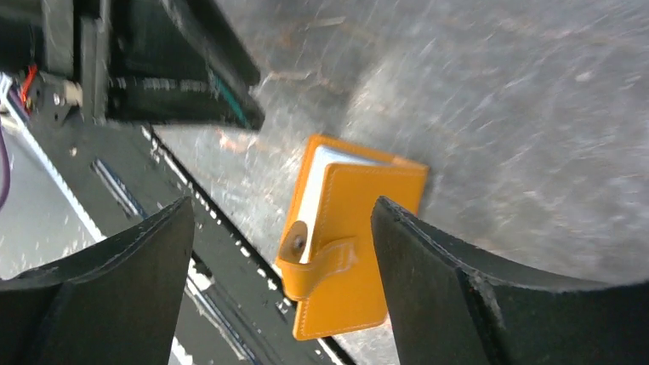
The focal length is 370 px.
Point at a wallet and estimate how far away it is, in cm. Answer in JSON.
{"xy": [350, 173], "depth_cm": 19.9}
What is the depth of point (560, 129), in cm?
20.0
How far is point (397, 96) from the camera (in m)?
0.236
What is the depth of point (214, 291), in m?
0.308
